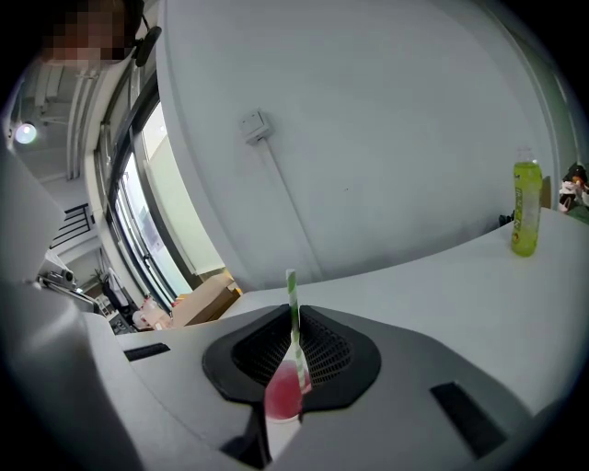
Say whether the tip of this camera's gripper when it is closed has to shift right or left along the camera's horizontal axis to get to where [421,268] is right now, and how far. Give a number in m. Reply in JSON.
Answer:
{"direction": "right", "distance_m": 0.275}

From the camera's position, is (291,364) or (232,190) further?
(232,190)

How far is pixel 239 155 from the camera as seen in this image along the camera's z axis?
0.396 m

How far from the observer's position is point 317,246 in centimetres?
45.0

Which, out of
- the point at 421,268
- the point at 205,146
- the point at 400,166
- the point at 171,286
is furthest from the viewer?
the point at 171,286

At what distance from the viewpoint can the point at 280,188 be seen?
1.343 feet

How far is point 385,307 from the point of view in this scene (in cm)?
20.6

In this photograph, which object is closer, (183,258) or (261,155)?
(261,155)

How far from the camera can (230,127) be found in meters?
0.367

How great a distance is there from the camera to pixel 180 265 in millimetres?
1023

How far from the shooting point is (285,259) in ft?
1.619

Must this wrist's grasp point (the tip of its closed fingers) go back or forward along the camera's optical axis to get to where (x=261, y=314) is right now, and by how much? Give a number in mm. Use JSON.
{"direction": "back", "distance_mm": 20}

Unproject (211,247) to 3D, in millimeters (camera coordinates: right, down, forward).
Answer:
(-623, 89, 932)

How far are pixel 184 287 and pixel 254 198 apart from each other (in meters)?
1.429

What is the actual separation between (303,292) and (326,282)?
66mm

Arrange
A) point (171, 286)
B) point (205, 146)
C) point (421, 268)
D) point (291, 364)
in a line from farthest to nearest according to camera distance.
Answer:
point (171, 286) > point (205, 146) > point (421, 268) > point (291, 364)

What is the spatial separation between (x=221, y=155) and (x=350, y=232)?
50.2 cm

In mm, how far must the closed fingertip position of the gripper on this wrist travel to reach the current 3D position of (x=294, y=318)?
15

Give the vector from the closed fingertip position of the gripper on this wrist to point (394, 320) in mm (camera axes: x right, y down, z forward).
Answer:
(168, 85, 69)

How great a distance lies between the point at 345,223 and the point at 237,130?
458mm

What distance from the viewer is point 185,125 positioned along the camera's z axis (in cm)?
38.3

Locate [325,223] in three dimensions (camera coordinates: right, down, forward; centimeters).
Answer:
(9.2, -3.9, 41.7)

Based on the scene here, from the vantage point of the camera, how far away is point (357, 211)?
0.383 metres

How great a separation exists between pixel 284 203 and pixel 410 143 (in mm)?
421

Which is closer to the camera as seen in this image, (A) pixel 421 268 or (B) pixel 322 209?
(A) pixel 421 268

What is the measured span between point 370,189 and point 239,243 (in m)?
0.483

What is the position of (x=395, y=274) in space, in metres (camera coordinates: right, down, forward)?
(0.219, 0.085, 0.258)
